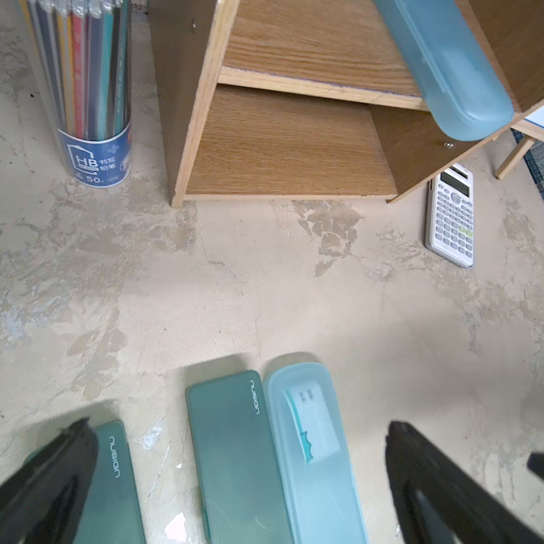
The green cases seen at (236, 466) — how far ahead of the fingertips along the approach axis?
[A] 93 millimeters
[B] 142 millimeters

[A] 93 millimeters

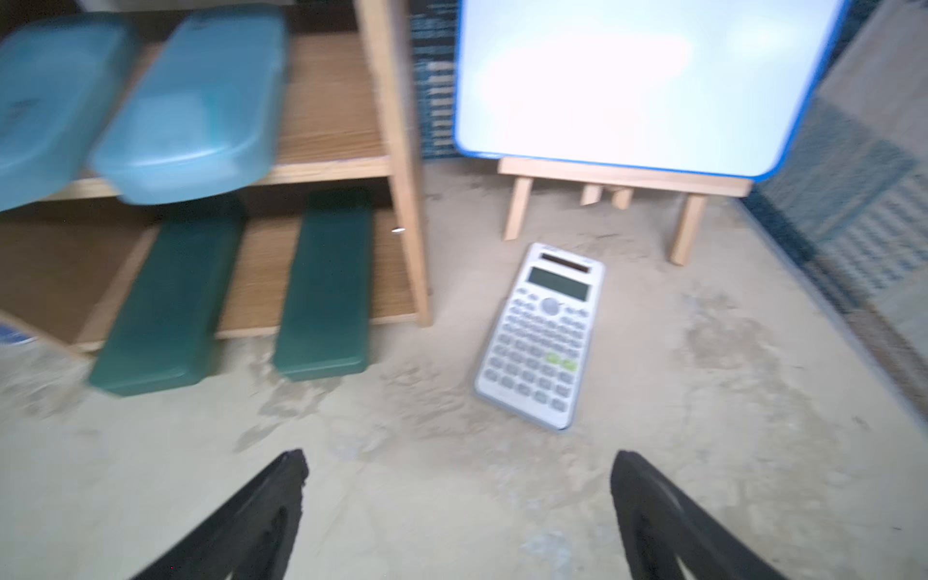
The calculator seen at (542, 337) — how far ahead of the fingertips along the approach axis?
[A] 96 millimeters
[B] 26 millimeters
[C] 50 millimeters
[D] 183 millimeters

[D] 183 millimeters

